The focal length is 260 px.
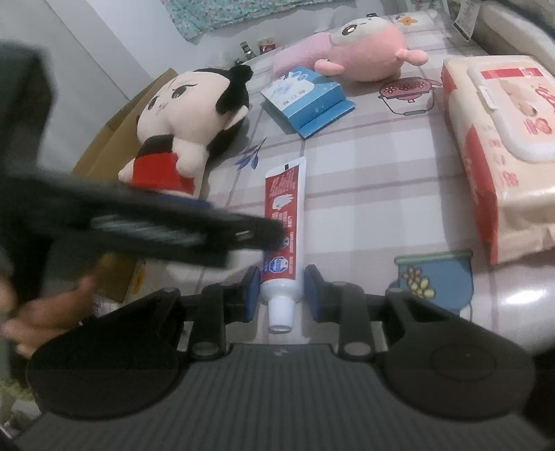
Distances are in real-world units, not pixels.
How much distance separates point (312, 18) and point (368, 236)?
5.540 feet

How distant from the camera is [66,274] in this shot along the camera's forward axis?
3.79 inches

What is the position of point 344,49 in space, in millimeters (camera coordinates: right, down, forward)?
(71, -177, 237)

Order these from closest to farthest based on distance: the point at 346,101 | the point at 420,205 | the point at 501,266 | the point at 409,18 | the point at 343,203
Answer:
the point at 501,266, the point at 420,205, the point at 343,203, the point at 346,101, the point at 409,18

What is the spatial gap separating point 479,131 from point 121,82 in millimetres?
1762

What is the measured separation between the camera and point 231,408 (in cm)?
3.9

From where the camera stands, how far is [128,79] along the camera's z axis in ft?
4.118

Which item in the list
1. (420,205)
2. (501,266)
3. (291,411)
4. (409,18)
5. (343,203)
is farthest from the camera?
(409,18)

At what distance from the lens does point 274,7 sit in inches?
50.05

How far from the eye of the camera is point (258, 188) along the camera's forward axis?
25.2 centimetres

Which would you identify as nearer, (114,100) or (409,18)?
(409,18)

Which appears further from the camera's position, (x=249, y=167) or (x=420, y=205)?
(x=249, y=167)

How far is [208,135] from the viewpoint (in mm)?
267

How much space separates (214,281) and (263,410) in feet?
0.579

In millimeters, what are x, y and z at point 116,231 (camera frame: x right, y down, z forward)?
(-50, 6, 71)

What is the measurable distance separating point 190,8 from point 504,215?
1.957 m

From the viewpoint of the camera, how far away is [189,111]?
24.7cm

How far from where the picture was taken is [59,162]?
970mm

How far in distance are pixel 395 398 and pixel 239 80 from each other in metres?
0.322

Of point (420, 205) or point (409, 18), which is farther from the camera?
point (409, 18)

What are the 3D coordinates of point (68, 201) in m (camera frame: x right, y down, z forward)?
(-0.066, -0.004, 0.063)

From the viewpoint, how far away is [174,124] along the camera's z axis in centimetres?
24.8

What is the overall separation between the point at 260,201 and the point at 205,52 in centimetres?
185.9
